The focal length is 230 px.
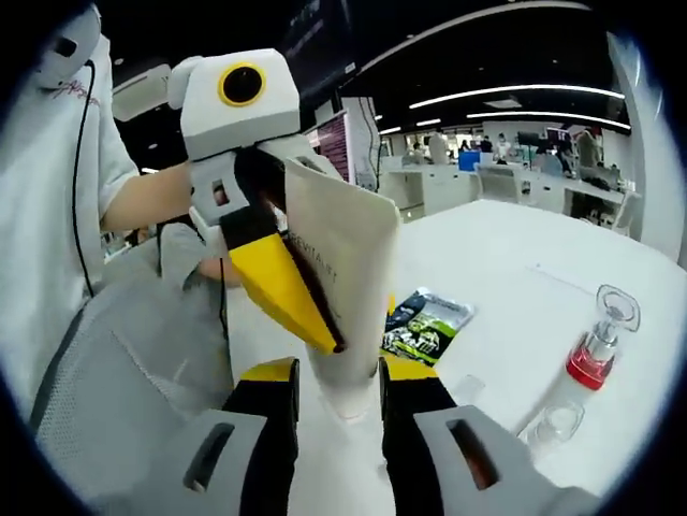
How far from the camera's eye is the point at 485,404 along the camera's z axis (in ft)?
0.548

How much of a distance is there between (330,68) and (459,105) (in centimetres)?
614.1

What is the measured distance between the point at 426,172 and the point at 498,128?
393.1 centimetres

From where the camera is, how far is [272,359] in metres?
0.301

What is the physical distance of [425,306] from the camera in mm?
343

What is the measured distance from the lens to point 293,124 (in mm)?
131

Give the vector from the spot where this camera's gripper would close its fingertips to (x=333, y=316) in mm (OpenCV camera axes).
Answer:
(-13, -36, -54)

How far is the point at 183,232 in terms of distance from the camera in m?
0.535

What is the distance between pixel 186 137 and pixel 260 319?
36.2 centimetres

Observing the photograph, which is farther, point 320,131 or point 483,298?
point 320,131

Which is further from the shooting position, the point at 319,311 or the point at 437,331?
the point at 437,331

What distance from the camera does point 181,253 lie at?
0.509 meters

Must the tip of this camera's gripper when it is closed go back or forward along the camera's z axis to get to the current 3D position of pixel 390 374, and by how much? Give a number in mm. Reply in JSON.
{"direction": "back", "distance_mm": 39}

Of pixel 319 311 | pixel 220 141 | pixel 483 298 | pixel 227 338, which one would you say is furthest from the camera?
pixel 227 338

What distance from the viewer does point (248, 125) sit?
0.369 feet

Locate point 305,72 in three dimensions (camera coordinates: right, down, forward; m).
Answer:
(-0.090, -0.495, 0.449)

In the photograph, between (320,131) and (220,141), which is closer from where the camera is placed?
(220,141)

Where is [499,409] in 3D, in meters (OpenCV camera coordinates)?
(0.169, 0.158, 0.155)

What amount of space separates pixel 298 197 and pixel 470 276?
427mm

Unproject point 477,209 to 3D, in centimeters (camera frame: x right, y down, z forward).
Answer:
(57.6, -21.0, 80.9)

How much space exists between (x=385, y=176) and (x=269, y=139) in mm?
3749

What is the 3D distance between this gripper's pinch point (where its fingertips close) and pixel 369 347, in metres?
0.058

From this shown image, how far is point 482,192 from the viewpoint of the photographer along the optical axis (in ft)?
5.634

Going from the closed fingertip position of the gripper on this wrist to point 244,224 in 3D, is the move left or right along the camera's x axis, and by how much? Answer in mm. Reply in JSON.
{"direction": "left", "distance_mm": 50}

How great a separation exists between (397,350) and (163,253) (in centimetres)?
63.1

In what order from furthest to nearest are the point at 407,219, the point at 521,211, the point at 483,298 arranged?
the point at 407,219, the point at 521,211, the point at 483,298

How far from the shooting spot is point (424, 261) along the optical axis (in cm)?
49.3
